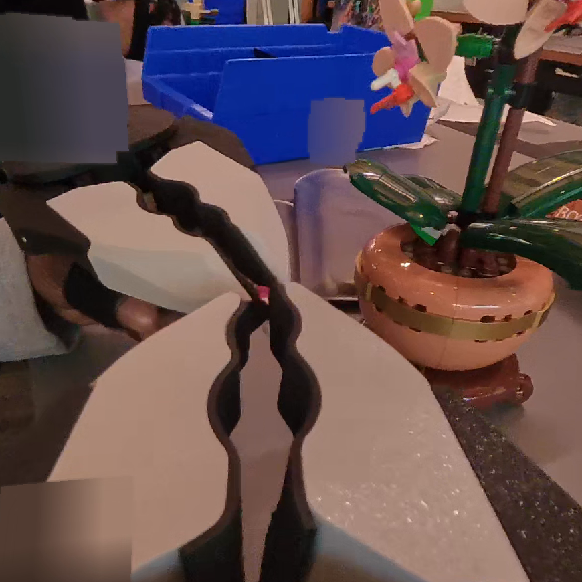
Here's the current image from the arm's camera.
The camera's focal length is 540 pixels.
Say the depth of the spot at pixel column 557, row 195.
0.23m
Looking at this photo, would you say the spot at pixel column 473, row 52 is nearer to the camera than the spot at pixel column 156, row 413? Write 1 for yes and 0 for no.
0
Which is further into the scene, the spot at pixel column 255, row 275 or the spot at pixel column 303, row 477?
the spot at pixel column 255, row 275
